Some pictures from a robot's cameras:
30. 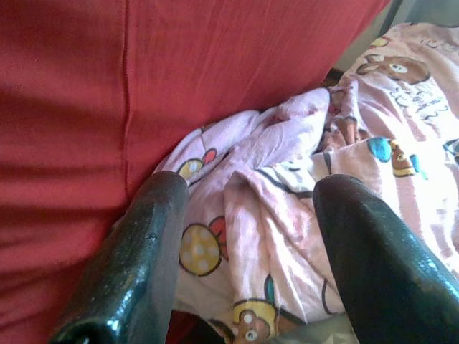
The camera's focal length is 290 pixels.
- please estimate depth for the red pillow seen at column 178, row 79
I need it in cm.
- About 31.0 centimetres.
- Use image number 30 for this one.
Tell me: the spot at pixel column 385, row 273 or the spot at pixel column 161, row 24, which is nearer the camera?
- The spot at pixel column 385, row 273.
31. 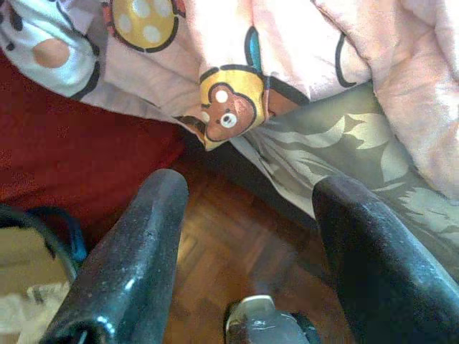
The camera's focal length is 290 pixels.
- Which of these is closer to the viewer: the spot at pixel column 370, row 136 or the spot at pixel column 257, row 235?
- The spot at pixel column 370, row 136.
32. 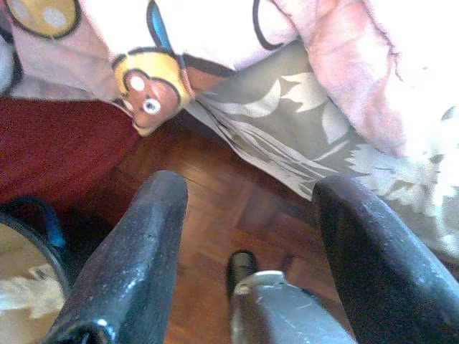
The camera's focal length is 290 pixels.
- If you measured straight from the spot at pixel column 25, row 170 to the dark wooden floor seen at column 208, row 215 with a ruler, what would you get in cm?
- About 34.7 centimetres.
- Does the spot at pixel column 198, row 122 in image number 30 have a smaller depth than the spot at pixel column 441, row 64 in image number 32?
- No.
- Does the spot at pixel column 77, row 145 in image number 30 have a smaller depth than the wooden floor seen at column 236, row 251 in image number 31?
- Yes.
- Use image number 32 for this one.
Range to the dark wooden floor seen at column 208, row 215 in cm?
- About 64.0 centimetres.
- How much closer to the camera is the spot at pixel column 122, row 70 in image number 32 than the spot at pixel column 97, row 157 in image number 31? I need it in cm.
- 25.0 centimetres.
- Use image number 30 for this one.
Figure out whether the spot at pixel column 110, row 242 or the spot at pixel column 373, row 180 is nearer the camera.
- The spot at pixel column 110, row 242.
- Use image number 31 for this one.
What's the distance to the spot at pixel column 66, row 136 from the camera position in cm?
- About 39.6 centimetres.
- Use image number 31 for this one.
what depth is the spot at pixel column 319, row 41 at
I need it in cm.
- About 22.0 centimetres.
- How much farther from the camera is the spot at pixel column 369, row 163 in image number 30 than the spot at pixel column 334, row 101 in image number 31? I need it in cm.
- 16.0 centimetres.
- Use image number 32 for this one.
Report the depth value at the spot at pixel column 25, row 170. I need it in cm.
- About 44.0 centimetres.
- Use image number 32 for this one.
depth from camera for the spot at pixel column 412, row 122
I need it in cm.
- About 20.9 centimetres.
